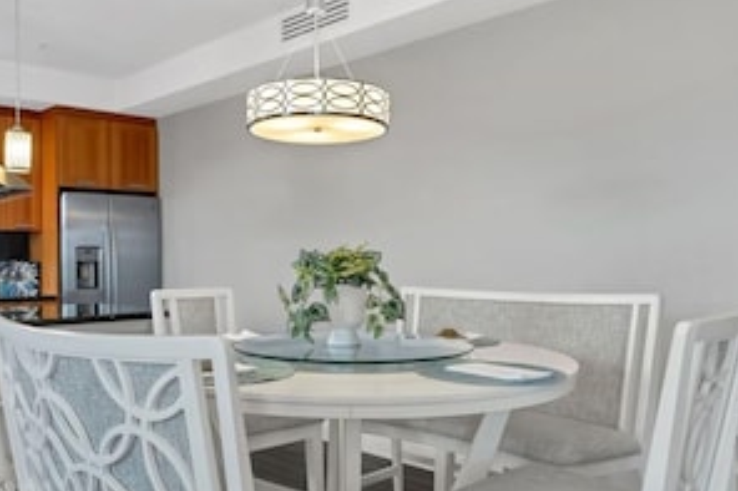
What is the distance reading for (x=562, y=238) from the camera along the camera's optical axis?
3.33 metres

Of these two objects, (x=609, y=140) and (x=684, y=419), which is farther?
(x=609, y=140)

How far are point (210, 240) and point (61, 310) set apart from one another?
1147mm

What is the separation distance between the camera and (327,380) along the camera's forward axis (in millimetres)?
1687

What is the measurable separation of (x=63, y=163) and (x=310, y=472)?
348 cm

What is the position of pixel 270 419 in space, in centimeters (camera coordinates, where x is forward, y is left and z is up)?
(240, 34, -60)

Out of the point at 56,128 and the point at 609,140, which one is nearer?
the point at 609,140

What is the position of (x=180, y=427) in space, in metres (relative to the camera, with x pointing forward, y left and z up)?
(1.12, 0.31, -0.29)

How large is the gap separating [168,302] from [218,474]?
5.79 ft

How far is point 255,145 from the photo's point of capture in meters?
4.73

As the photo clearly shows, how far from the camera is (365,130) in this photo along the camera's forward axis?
7.75ft

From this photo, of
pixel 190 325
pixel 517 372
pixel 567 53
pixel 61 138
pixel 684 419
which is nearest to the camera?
pixel 684 419

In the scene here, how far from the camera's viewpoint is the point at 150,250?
5451mm

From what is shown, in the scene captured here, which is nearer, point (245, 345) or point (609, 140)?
point (245, 345)

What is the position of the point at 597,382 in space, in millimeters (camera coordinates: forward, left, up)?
(2449, -737, -456)

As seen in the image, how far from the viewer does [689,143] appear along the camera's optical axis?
9.74 ft

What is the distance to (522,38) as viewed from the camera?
11.4 feet

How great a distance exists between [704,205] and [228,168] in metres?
3.08

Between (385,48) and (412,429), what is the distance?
228 cm

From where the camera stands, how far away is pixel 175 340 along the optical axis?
41.8 inches

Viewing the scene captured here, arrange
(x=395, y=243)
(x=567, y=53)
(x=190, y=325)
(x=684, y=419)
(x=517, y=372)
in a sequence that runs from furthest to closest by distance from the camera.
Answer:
(x=395, y=243), (x=567, y=53), (x=190, y=325), (x=517, y=372), (x=684, y=419)

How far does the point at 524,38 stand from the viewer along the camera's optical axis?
3476 millimetres

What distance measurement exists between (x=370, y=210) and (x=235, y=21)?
1.31 m
